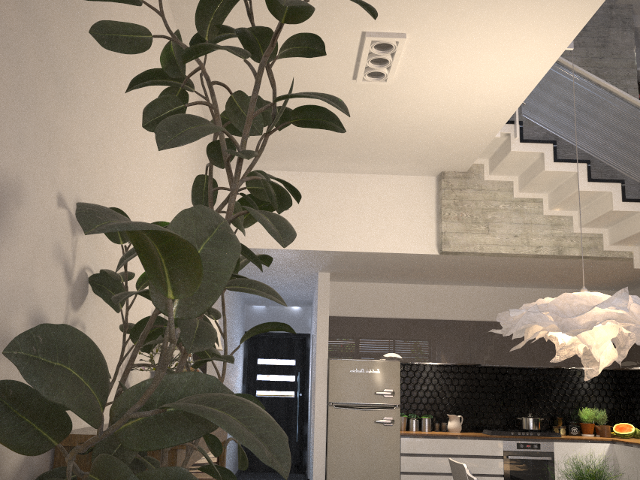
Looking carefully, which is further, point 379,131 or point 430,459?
point 430,459

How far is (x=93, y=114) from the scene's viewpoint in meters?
2.55

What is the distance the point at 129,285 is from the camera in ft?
10.4

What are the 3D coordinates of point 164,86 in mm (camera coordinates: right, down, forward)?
(-904, -891, 3897)

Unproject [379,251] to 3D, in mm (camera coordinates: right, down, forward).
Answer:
(602, 115, 6722)

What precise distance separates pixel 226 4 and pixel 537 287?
736 centimetres

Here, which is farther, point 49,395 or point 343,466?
point 343,466

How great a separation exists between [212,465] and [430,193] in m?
5.62

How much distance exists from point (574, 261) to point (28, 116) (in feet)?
20.1

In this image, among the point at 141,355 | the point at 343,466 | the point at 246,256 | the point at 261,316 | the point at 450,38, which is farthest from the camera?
the point at 261,316

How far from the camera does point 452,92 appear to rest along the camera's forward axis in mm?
5027

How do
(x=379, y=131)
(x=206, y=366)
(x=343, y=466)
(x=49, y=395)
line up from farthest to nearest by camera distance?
(x=343, y=466)
(x=206, y=366)
(x=379, y=131)
(x=49, y=395)

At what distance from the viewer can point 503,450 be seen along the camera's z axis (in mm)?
7578

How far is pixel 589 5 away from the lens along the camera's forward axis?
12.8ft

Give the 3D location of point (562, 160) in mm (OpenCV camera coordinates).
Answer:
(2125, -696, 5916)

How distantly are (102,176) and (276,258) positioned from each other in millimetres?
4487

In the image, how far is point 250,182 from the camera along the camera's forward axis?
1.82 meters

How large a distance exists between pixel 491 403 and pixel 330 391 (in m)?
2.17

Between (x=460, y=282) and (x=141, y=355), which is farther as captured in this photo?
(x=460, y=282)

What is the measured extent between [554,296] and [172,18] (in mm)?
6359

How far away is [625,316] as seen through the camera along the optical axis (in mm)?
3775

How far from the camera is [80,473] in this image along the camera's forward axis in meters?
1.23

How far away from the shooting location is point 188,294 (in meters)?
0.92
